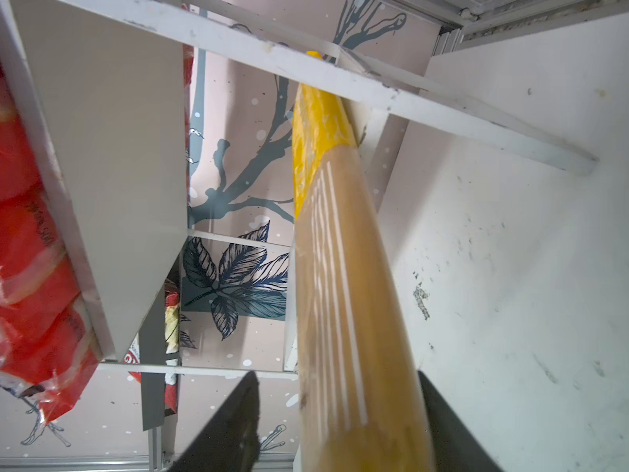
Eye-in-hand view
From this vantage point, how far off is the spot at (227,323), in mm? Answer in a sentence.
Along the camera's viewing axis, the spot at (227,323) is 680 mm out.
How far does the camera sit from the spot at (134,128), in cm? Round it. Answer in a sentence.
Measured from the camera, the spot at (134,128) is 23 cm away.
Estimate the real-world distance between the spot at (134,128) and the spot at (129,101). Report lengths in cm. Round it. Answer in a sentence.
In the real scene, the spot at (134,128) and the spot at (129,101) are separated by 2 cm, point to point.
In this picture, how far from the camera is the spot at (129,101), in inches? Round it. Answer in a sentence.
The distance from the camera to the spot at (129,101) is 9 in.
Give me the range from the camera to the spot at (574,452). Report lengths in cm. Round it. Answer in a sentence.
The depth of the spot at (574,452) is 16 cm.
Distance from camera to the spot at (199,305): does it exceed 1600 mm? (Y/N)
N.
